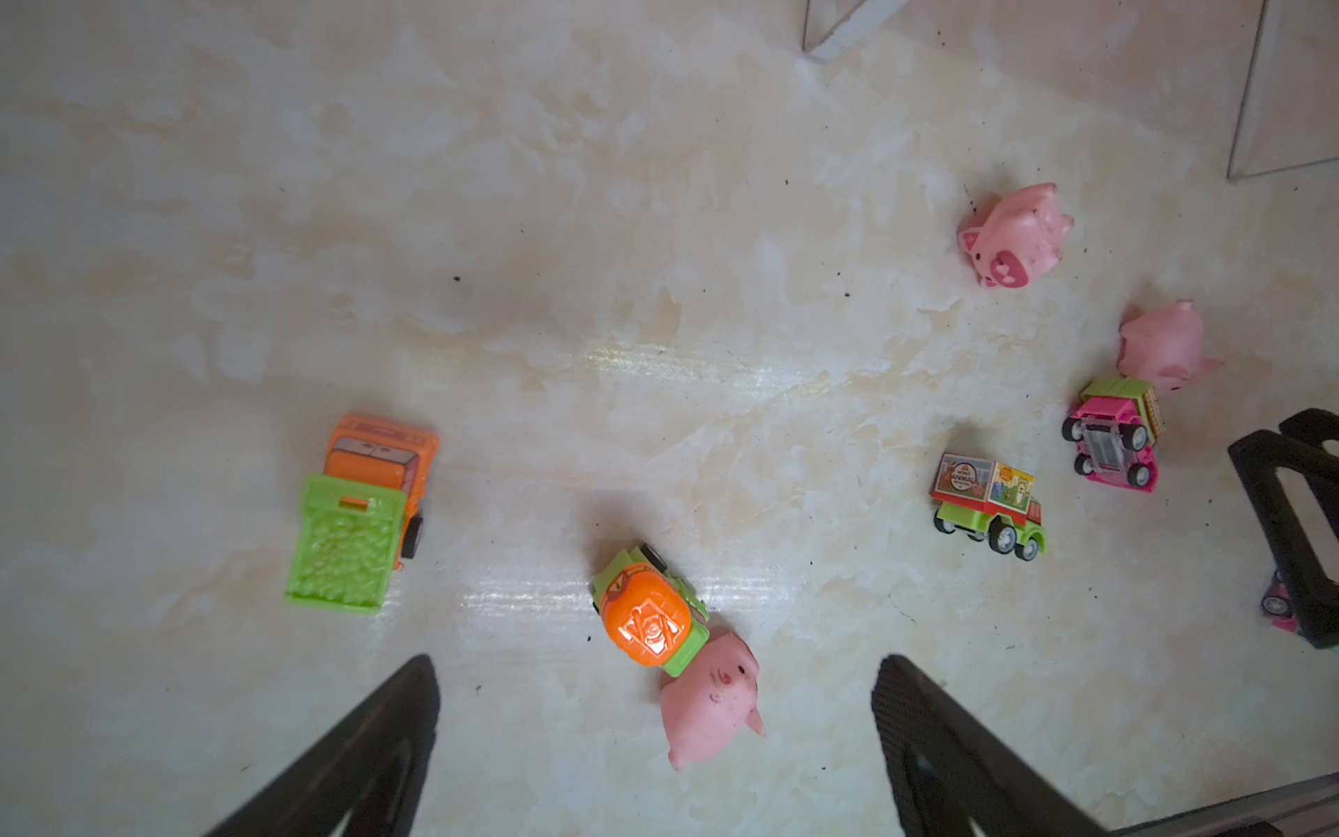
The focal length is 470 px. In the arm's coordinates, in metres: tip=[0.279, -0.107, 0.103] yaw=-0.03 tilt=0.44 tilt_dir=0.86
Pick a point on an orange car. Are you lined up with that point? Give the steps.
Orange car: pixel (383, 455)
Spot straight below the gripper: (585, 516)
Offset right in the picture ≈ -0.063 m
Offset up in the picture ≈ 0.032 m
Picture right, in the arm's axes = (cos(yaw), sin(yaw)) = (cos(-0.03), sin(-0.03)) = (1.000, -0.030)
Picture up, in the arm's axes = (-sin(yaw), cos(yaw)) = (0.030, 1.000)
Move = offset right × picture right + offset up × picture up = -0.063 × (1.000, -0.030) + 0.032 × (0.030, 1.000) = (-0.062, 0.034) m
Target = tip + move = (0.279, -0.107) + (-0.062, 0.034) = (0.217, -0.073) m
Length of the move = √((-0.062)² + 0.034²) = 0.071 m
Lined up (within 0.02 m)? 0.071 ≥ 0.02, so no
